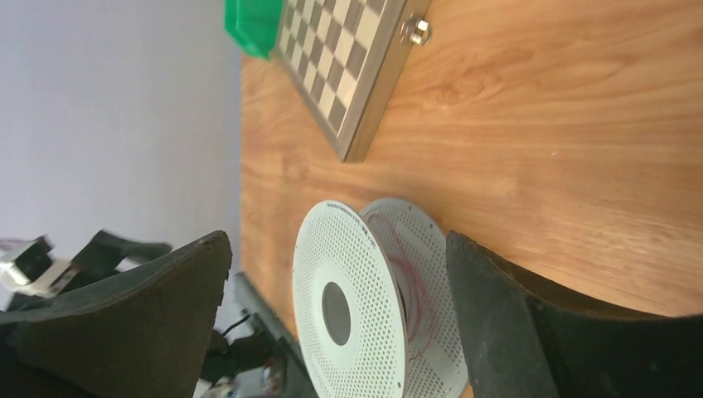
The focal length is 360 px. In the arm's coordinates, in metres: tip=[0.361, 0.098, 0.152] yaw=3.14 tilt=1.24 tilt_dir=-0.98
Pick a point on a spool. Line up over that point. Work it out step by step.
Spool: at (372, 298)
Spot straight below the gripper: (532, 227)
Gap right in the image ≈ -0.084 m
Gap up in the image ≈ -0.053 m
Image right, in the arm's axes = (cos(yaw), sin(yaw)) = (cos(3.14), sin(3.14)) = (-1.000, 0.002)
Image up, in the arm's axes = (-sin(yaw), cos(yaw)) = (-0.002, -1.000)
Move = gap right × image right + gap up × image up = -0.084 × (-1.000, 0.002) + (-0.053) × (-0.002, -1.000) = (0.084, 0.053) m
Target = tip + move = (0.361, 0.098) + (0.084, 0.053) = (0.445, 0.151) m
Length of the move = √(0.084² + 0.053²) = 0.099 m
Lined up before the move (within 0.02 m)? 0.099 ≥ 0.02, so no
